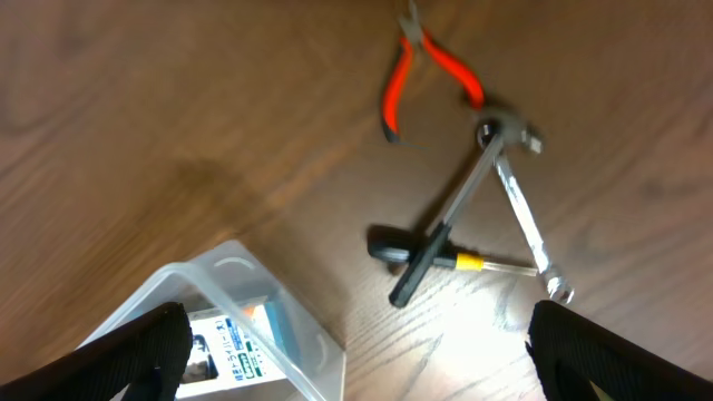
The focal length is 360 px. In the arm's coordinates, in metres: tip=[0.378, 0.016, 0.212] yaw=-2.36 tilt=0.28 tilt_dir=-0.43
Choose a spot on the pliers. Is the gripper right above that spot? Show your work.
Pliers: pixel (417, 38)
Going straight down, the gripper lands at: (381, 195)
Error right in the picture: about 0.028 m
Error up in the picture: about 0.129 m
Picture right, in the arm's axes = (cos(yaw), sin(yaw)) = (cos(-2.36), sin(-2.36)) = (-0.710, -0.704)
Picture up, in the arm's axes = (-sin(yaw), cos(yaw)) = (0.704, -0.710)
Move = error right * picture right + error up * picture up = 0.028 * (-0.710, -0.704) + 0.129 * (0.704, -0.710) = (0.071, -0.111) m
New position = tip + move = (0.378, 0.016) + (0.071, -0.111) = (0.449, -0.095) m
Distance to move = sqrt(0.071^2 + (-0.111)^2) = 0.132 m
Lined up (within 0.02 m)? 0.132 >= 0.02, so no
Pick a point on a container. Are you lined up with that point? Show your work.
Container: pixel (206, 284)
Going straight down, the gripper lands at: (381, 195)
Error right in the picture: about -0.117 m
Error up in the picture: about -0.050 m
Picture right, in the arm's axes = (cos(yaw), sin(yaw)) = (cos(-2.36), sin(-2.36)) = (-0.710, -0.704)
Picture up, in the arm's axes = (-sin(yaw), cos(yaw)) = (0.704, -0.710)
Move = error right * picture right + error up * picture up = -0.117 * (-0.710, -0.704) + (-0.050) * (0.704, -0.710) = (0.048, 0.118) m
New position = tip + move = (0.378, 0.016) + (0.048, 0.118) = (0.426, 0.134) m
Distance to move = sqrt(0.048^2 + 0.118^2) = 0.127 m
Lined up (within 0.02 m)? 0.127 >= 0.02, so no
